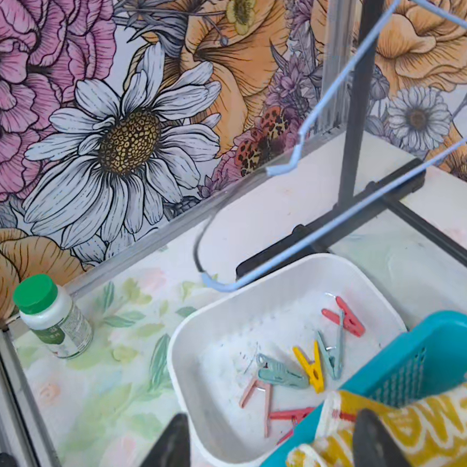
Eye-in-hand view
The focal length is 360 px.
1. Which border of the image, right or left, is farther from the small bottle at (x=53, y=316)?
Right.
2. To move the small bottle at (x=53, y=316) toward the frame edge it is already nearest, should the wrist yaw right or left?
Right.
